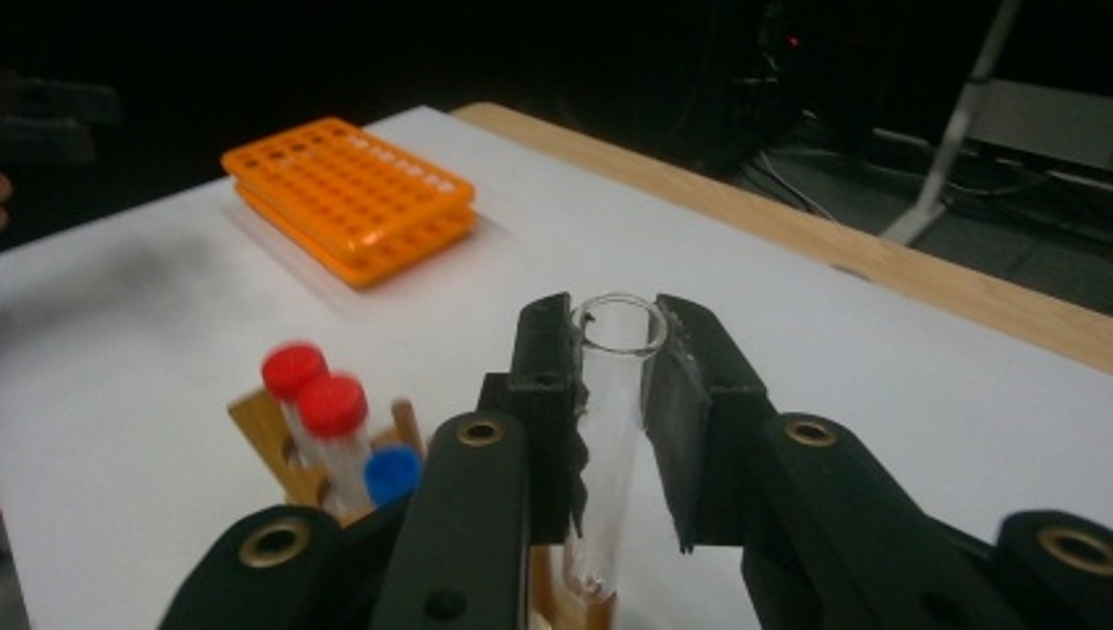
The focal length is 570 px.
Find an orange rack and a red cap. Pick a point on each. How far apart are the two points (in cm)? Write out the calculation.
Orange rack: pixel (374, 208), depth ≈ 44.6 cm
Red cap: pixel (329, 400), depth ≈ 17.9 cm
Gap in the image plane ≈ 13.1 cm
Depth gap = 44.6 − 17.9 = 26.7 cm
Distance = √(gap in the image plane² + depth gap²) = √(13.1² + 26.7²) = 29.7 cm
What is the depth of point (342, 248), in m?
0.407
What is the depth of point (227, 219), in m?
0.535
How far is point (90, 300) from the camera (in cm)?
44.8
